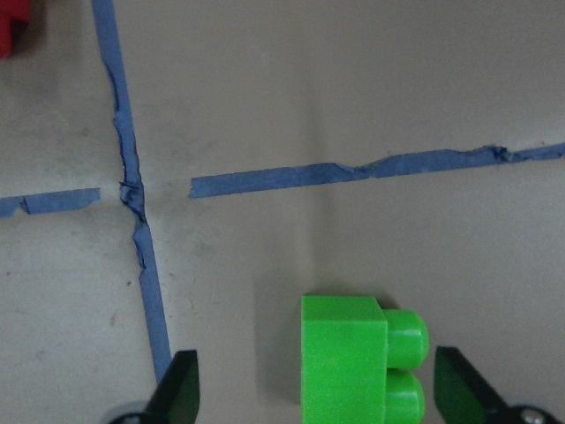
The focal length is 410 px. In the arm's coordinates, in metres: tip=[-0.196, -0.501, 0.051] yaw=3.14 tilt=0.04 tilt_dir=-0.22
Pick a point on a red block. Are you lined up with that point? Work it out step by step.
Red block: at (9, 21)
Where the gripper would land: (313, 339)
Offset right in the image ≈ -0.132 m
Offset up in the image ≈ 0.144 m
Image right, in the arm's axes = (cos(yaw), sin(yaw)) = (cos(3.14), sin(3.14)) = (-1.000, 0.002)
Image up, in the arm's axes = (-sin(yaw), cos(yaw)) = (-0.002, -1.000)
Move = offset right × image right + offset up × image up = -0.132 × (-1.000, 0.002) + 0.144 × (-0.002, -1.000) = (0.132, -0.144) m
Target = tip + move = (-0.196, -0.501) + (0.132, -0.144) = (-0.064, -0.645) m
Length of the move = √(0.132² + (-0.144)²) = 0.195 m
Lined up (within 0.02 m)? 0.195 ≥ 0.02, so no
